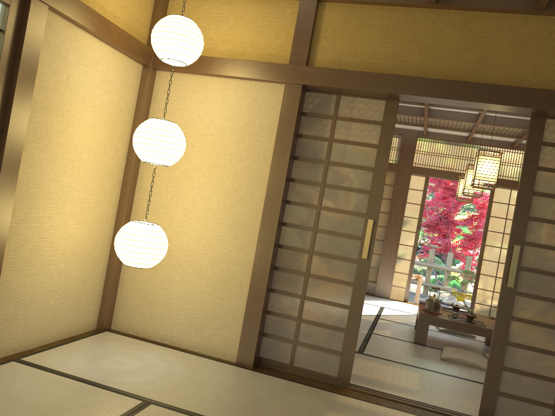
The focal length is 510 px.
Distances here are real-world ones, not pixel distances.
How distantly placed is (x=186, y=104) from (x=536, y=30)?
2683 millimetres

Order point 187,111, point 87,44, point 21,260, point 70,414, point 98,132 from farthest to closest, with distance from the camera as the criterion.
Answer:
1. point 187,111
2. point 98,132
3. point 87,44
4. point 21,260
5. point 70,414

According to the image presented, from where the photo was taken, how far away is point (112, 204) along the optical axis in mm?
4153

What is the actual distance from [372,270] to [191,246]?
547cm

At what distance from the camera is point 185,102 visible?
4.22 metres

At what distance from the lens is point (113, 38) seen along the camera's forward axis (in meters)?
3.69

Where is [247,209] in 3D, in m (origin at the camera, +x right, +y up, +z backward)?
(-0.24, -0.01, -4.03)

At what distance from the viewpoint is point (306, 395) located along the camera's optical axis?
11.6 ft

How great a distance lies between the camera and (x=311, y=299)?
399cm

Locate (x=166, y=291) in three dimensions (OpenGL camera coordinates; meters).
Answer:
(-0.91, -0.69, -4.19)

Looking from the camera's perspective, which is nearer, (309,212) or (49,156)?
(49,156)

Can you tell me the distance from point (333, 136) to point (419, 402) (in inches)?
83.7

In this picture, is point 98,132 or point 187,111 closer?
point 98,132

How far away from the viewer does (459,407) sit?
12.6 ft

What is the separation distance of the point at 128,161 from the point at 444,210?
909 cm

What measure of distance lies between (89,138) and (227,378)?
6.59ft

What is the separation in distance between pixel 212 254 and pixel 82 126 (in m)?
1.38

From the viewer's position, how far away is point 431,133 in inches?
344

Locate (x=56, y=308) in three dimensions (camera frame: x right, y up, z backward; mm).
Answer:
(-1613, -735, -3716)

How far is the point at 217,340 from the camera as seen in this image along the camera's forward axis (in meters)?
4.05

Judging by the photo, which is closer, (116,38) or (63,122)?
(63,122)

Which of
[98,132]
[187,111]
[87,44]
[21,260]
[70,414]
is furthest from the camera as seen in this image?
[187,111]

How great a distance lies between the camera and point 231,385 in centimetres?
348
